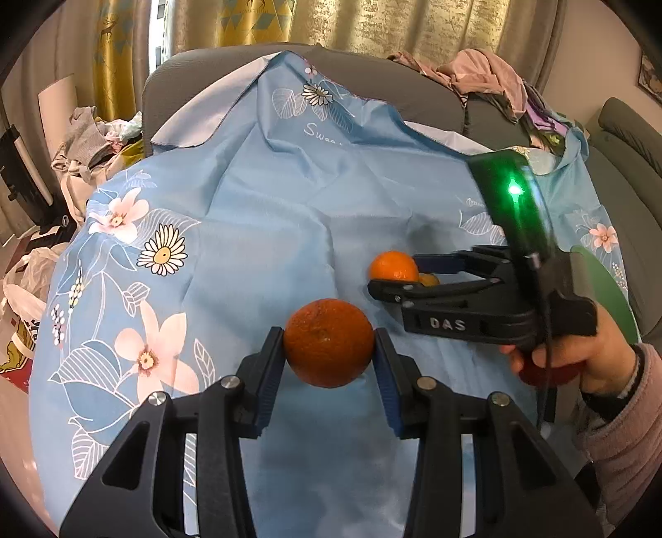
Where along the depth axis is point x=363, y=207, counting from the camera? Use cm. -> 27.3 cm
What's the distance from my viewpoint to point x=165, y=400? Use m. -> 0.061 m
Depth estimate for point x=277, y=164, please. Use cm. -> 35.1 cm
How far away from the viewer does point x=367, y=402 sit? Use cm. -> 16.1 cm
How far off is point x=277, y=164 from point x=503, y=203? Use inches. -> 12.8 in
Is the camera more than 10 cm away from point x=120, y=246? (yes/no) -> yes
